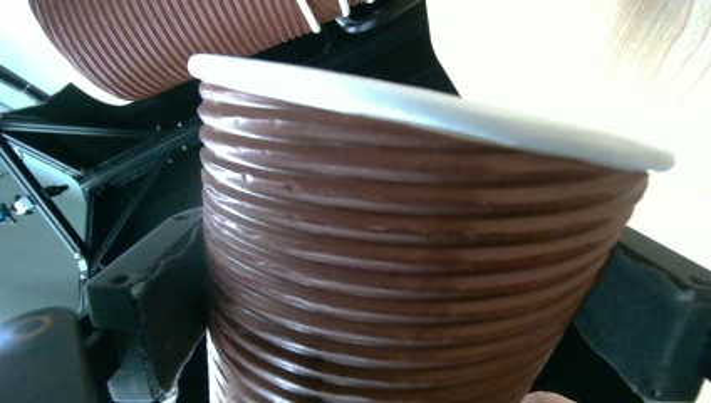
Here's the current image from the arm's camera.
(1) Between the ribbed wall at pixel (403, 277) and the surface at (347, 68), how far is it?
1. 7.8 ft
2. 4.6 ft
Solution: 2
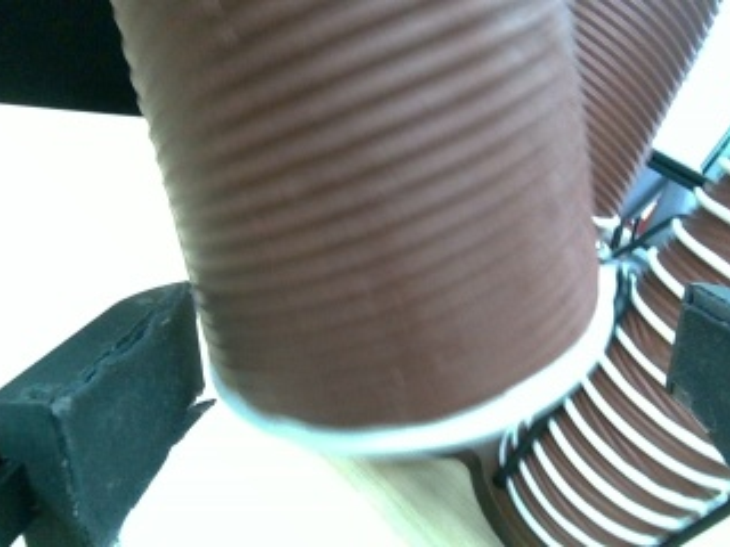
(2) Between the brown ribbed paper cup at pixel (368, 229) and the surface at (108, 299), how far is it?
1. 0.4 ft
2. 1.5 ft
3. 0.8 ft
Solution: 3
